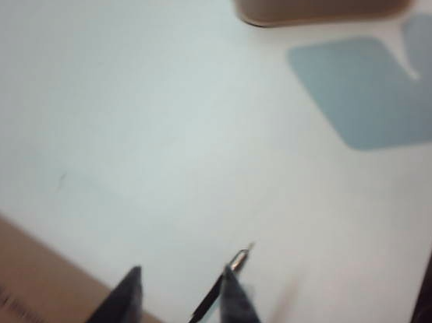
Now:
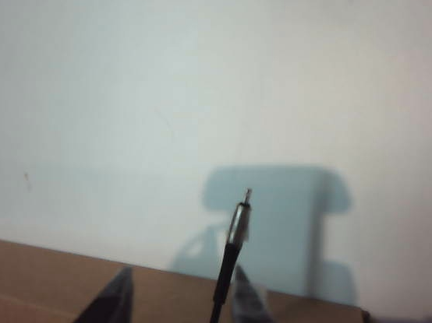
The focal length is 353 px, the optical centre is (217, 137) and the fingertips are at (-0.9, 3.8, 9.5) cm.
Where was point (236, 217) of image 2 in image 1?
[238, 256]
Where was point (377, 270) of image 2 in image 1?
out of view
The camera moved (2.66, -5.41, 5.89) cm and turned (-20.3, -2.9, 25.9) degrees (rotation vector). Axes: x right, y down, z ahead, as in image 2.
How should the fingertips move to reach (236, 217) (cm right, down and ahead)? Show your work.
In image 1: (238, 256)
Lens distortion: small
With the camera's turn undone = (238, 256) rotated by (20.3, 2.9, -25.9) degrees = (275, 107)
Parallax in y = 107 - 217 = -110 px
Pixels from centre = 107 - 137 = -30 px
Depth = (focal length * move down - pixels from centre * move ahead) / parallax = (353 * (-5.41) - (-30) * 5.89) / (-110) = (-1909.73 - (-176.7)) / (-110) = -1733.03 / (-110) = 15.8 cm
Right of the camera = (x - centre x) * depth / focal length = (236 - 217) * 15.8 / 353 = 0.9 cm
Down from the camera = (y - centre y) * depth / focal length = (217 - 137) * 15.8 / 353 = 3.6 cm
Offset = (right, down, depth) - fingertips = (0.9, 3.6, 15.8) - (-0.9, 3.8, 9.5) = (1.8, -0.2, 6.3) cm
Between the fingers? no
